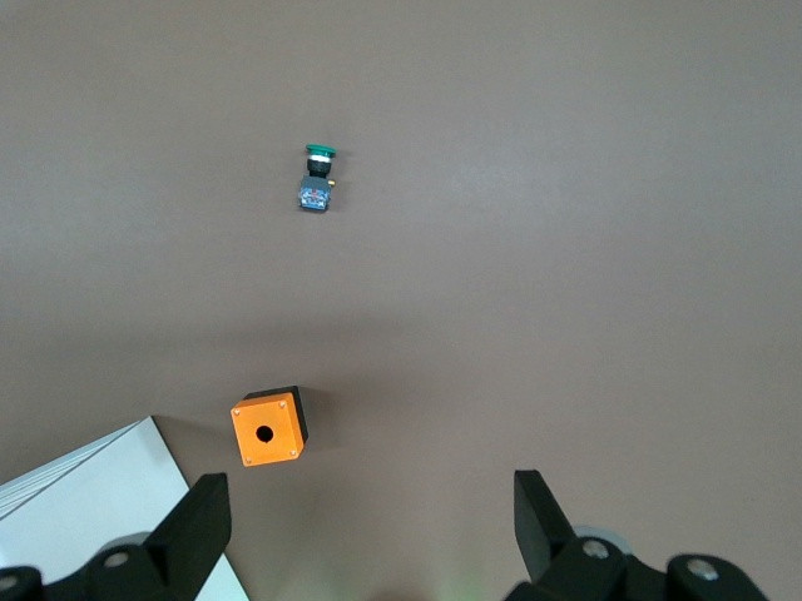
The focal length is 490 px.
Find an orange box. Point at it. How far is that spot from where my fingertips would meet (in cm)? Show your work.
Where the fingertips would meet: pixel (372, 478), depth ≈ 16.4 cm
Orange box: pixel (268, 420), depth ≈ 60.9 cm
Ahead = object depth - fingertip depth = 60.9 - 16.4 = 44.5 cm
Right of the fingertips ≈ -15.9 cm
Down from the fingertips ≈ 8.8 cm
Straight-line distance = √(ahead² + right² + down²) = √(44.5² + (-15.9)² + 8.8²) = 48.1 cm
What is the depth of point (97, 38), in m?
0.611
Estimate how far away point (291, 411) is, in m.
0.618
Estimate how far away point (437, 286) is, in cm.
64.4
